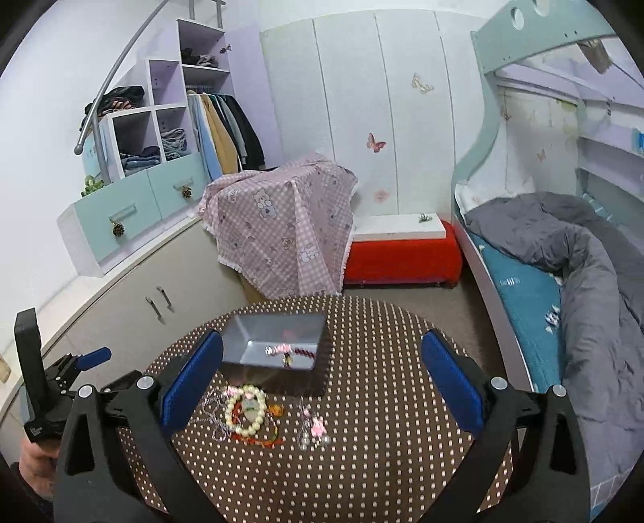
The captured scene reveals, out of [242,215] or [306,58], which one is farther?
[306,58]

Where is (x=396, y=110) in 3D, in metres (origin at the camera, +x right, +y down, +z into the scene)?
(0.462, -0.923, 1.266)

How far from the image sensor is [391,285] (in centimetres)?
155.9

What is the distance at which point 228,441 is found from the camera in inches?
9.22

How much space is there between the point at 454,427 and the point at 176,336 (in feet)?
3.259

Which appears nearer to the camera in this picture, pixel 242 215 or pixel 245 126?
pixel 242 215

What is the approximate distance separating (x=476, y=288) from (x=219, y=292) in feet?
4.943

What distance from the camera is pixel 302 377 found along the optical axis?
0.260 metres

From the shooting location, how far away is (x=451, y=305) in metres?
1.298

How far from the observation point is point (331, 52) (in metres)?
1.138

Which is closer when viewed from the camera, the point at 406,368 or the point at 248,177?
the point at 406,368

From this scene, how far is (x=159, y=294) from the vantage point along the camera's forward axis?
31.29 inches

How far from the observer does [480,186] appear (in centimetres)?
131.8

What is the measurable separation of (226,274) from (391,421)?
111.9cm

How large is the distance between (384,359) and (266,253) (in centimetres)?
87.0

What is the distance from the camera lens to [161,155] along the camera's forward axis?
2.868 ft

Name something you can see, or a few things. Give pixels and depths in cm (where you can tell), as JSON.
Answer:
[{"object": "dark red bead bracelet", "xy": [300, 352]}, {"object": "cream pearl bracelet", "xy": [246, 410]}, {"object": "red bench", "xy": [403, 254], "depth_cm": 137.1}, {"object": "round brown polka-dot table", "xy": [382, 463], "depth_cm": 19.1}, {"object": "metal tray", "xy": [250, 342], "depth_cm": 37.9}, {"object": "thin silver chain", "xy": [213, 408]}]

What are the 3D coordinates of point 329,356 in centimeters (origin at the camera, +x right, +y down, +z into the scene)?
(1.1, 13.1, 32.9)
